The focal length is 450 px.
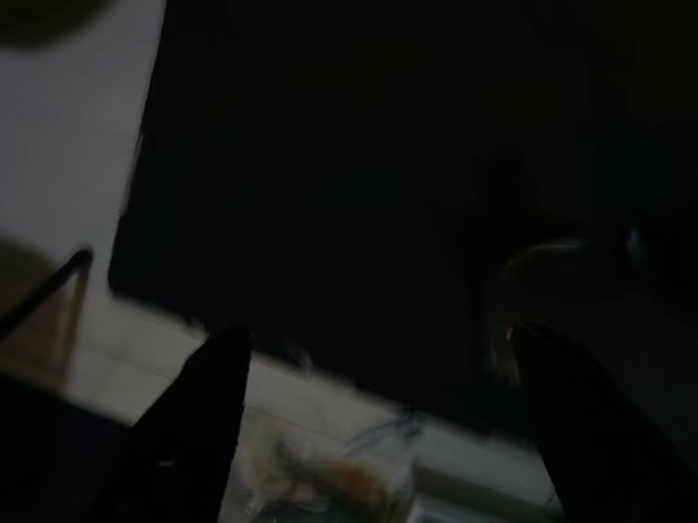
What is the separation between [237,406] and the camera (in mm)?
96
